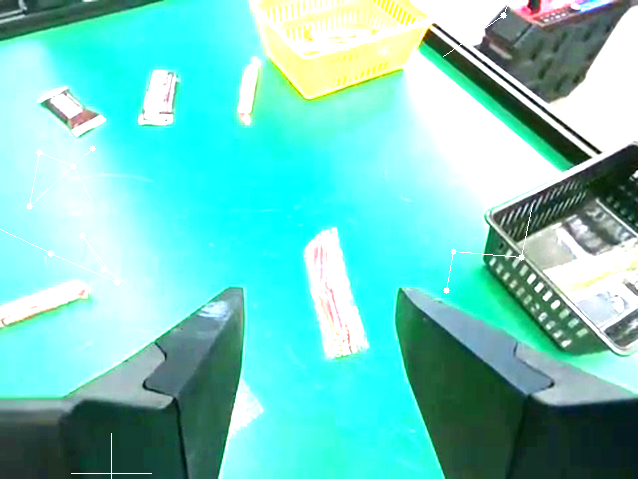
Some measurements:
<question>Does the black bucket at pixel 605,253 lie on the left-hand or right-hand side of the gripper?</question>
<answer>Right.</answer>
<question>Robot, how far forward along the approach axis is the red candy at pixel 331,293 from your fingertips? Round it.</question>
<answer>Around 7 inches.</answer>
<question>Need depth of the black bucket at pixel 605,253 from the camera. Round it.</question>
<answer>Around 13 inches.</answer>
